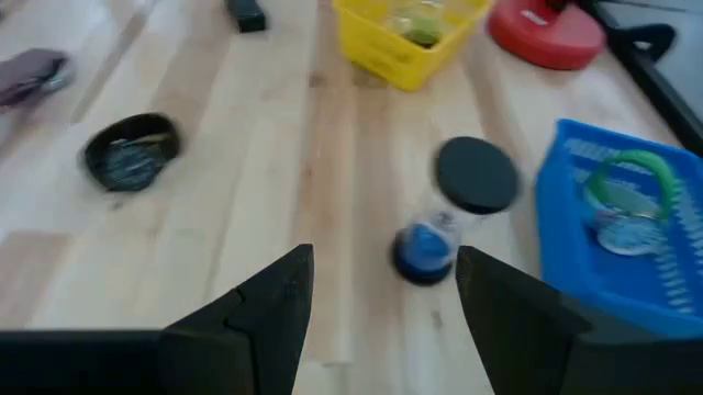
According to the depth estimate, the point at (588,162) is twelve inches from the camera.
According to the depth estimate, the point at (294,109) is thirteen inches from the camera.
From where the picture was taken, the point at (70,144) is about eleven inches away.
